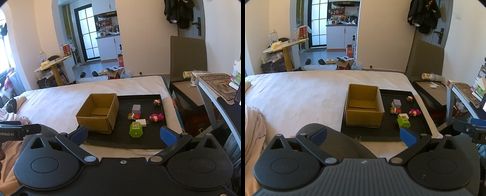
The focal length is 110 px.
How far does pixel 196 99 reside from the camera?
0.63 m

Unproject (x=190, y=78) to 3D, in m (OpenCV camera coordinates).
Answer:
(0.584, -0.179, 0.850)

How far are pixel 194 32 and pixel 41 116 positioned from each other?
173.3 centimetres

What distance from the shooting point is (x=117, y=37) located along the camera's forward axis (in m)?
2.63

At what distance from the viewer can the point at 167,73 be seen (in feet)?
6.13

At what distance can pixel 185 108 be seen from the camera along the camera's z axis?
59.1 centimetres

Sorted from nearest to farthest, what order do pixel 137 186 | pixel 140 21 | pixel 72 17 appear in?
pixel 137 186 → pixel 140 21 → pixel 72 17

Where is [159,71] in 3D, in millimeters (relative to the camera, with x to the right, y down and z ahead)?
(625, -484, 1872)

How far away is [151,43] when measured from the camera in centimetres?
159.8

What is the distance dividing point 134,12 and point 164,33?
57.6cm

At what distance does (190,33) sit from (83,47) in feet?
10.63

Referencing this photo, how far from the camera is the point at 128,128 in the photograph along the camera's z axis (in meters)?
0.51

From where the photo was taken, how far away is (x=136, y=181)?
0.132 feet

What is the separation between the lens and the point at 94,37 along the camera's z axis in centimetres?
309.0

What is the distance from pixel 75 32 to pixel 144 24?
8.709 feet

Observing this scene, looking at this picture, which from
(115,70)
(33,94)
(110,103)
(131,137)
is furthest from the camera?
(115,70)

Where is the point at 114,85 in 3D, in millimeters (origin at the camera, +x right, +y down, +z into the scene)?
(-73, -108, 897)

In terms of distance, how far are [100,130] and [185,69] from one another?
2.882 ft

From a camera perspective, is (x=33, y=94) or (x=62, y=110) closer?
(x=62, y=110)

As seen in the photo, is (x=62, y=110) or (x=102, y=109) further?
(x=62, y=110)

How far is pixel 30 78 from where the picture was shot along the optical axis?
1.46m

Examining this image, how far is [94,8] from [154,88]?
9.933ft

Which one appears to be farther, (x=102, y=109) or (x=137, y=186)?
(x=102, y=109)
